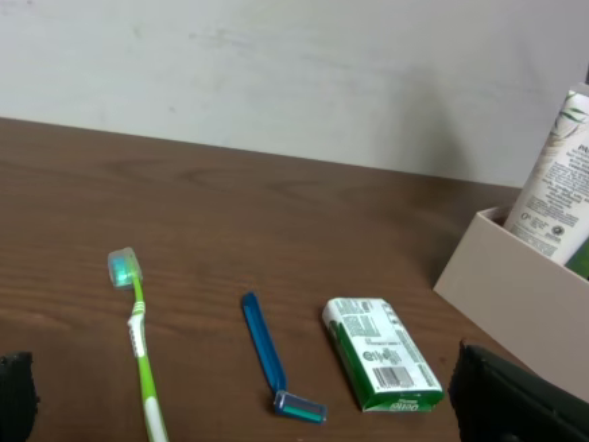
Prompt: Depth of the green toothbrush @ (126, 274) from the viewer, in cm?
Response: It's about 34.4 cm away.

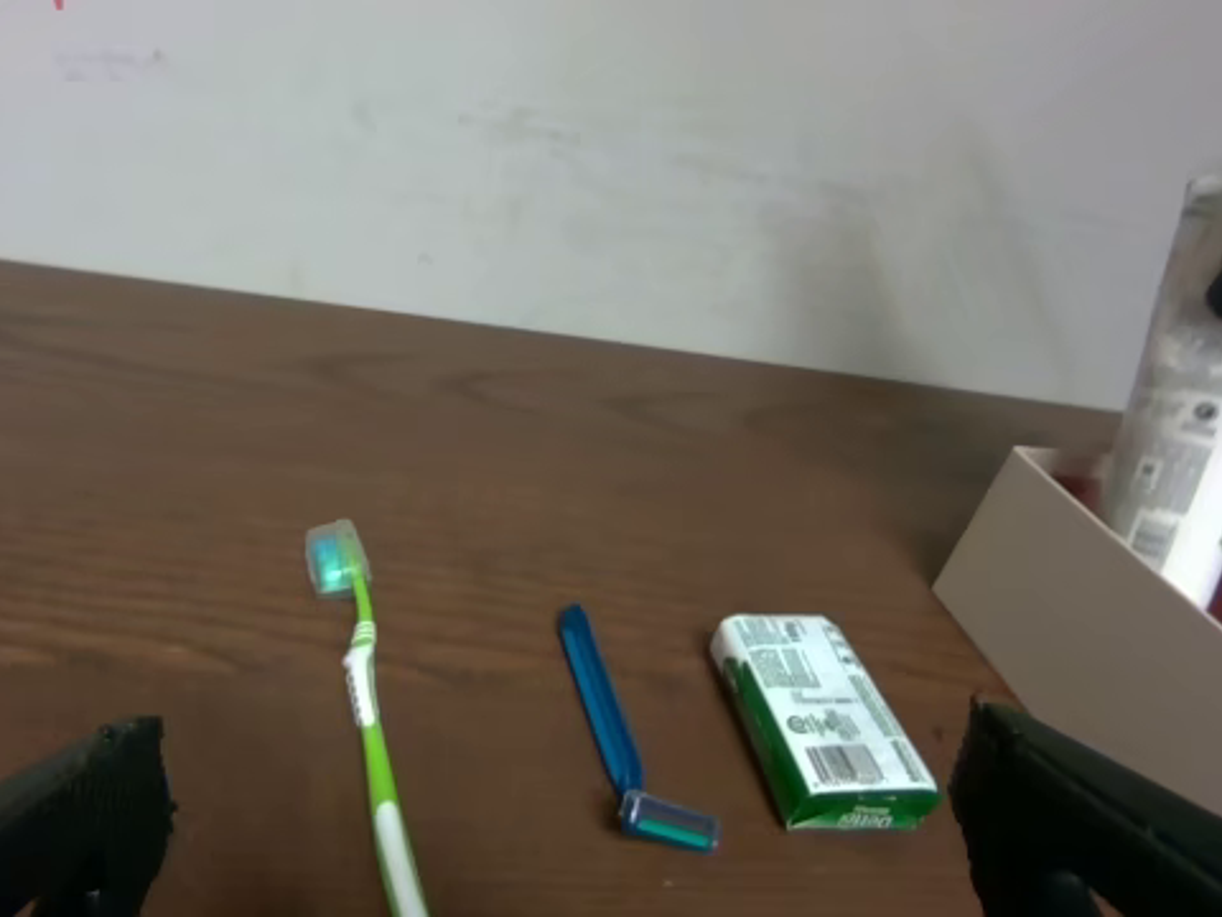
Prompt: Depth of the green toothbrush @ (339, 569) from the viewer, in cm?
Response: It's about 34.5 cm away.

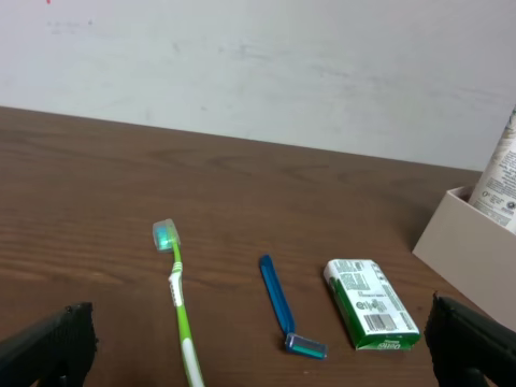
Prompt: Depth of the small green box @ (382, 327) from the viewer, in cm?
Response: It's about 28.5 cm away.

